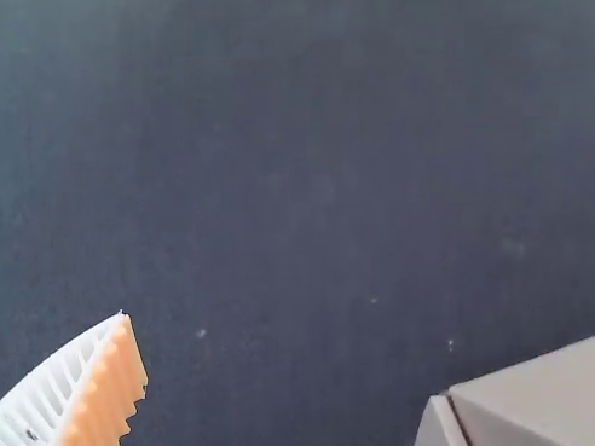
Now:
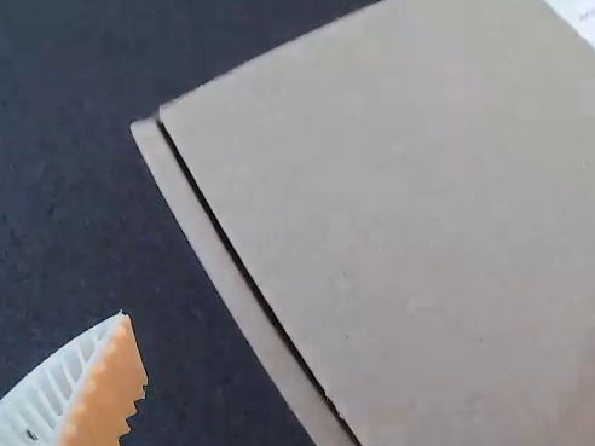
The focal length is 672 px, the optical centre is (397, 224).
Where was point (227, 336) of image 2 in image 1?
out of view
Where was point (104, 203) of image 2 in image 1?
[337, 416]
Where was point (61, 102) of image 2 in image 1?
[306, 330]
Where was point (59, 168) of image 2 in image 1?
[302, 381]
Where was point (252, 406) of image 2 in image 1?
out of view
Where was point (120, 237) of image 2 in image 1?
[347, 443]
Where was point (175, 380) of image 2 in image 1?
out of view
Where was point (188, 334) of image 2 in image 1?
out of view
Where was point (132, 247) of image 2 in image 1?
out of view
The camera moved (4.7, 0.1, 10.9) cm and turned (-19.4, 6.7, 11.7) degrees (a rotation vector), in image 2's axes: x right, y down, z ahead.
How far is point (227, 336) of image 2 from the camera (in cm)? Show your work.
Match in image 1: out of view, so can't triangulate
Depth ≈ 20.9 cm
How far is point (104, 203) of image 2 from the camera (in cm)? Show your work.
Match in image 1: (337, 416)
Lens distortion: too large to triangulate
Depth ≈ 22.0 cm
